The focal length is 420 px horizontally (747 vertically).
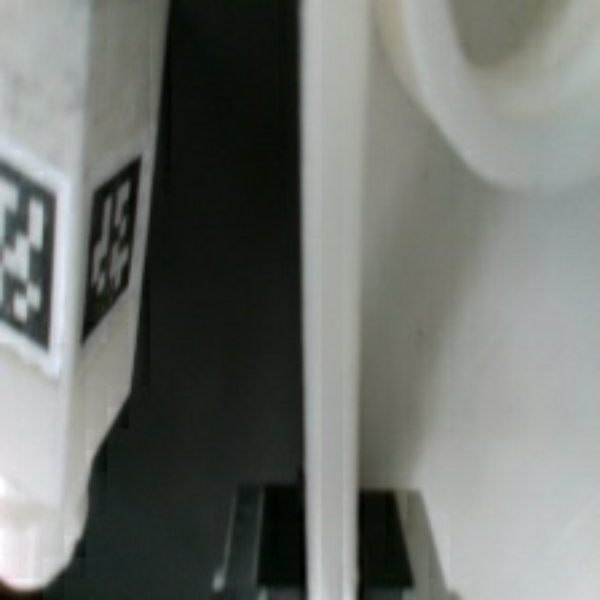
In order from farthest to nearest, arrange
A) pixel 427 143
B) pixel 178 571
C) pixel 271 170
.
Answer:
pixel 178 571 → pixel 271 170 → pixel 427 143

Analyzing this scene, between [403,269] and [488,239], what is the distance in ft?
0.050

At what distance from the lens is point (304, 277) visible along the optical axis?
10.4 cm

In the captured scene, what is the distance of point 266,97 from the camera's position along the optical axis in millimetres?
96

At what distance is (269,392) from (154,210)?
0.128 feet

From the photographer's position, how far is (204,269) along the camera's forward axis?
107mm

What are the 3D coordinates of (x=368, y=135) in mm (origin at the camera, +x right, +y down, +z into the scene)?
(11, -16, 73)

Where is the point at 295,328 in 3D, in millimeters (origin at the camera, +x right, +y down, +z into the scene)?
(-2, 5, 107)

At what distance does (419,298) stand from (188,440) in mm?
71

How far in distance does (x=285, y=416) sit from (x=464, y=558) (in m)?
0.047

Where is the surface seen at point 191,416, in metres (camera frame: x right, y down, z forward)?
(-0.031, 0.019, 0.117)

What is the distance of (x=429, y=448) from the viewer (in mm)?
85

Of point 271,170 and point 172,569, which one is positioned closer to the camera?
point 271,170

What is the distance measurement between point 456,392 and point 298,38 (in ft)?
0.174

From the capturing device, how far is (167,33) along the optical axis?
9.5cm

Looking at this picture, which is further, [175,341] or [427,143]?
[175,341]

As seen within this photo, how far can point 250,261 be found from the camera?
10.5 cm

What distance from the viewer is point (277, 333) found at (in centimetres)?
10.8

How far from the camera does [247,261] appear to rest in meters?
0.105

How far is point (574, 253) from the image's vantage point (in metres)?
0.075

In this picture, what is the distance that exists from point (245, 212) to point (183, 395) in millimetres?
35

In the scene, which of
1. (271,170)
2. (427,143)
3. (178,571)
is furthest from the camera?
(178,571)
